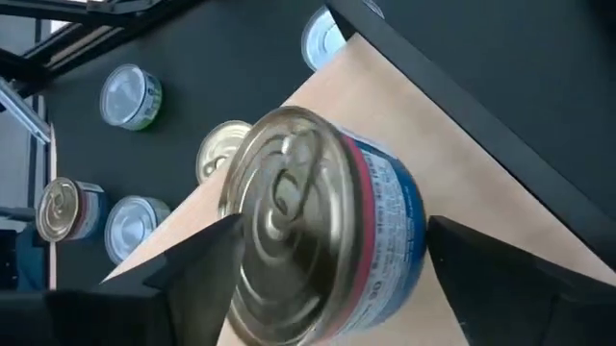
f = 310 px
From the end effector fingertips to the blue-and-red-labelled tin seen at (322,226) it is 2.2 centimetres.
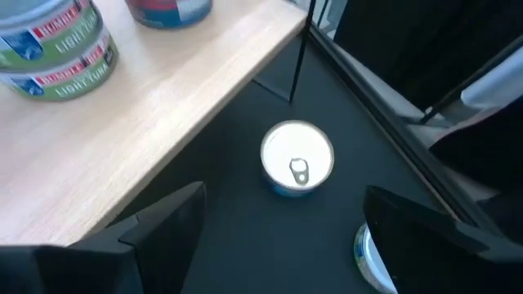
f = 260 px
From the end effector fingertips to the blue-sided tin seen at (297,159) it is 19.8 centimetres.
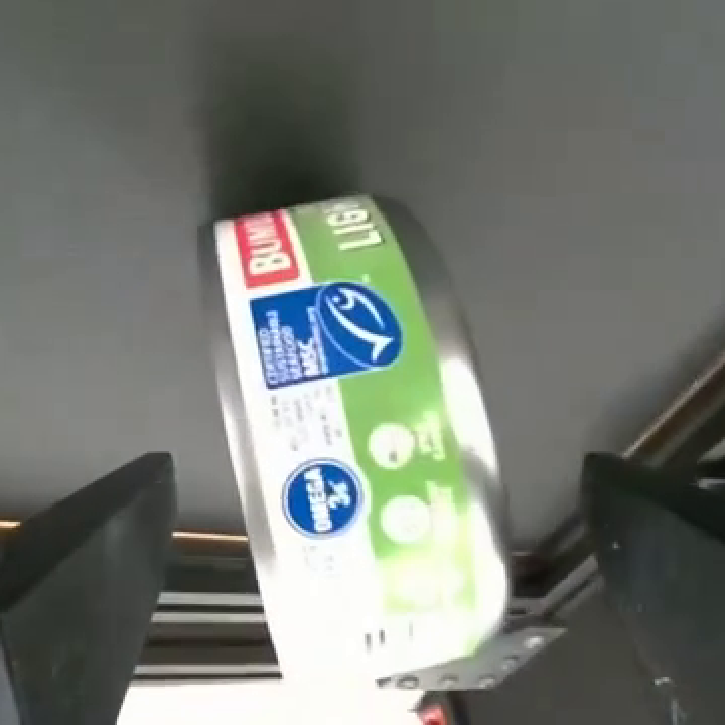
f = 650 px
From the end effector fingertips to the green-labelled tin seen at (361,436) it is 1.2 centimetres.
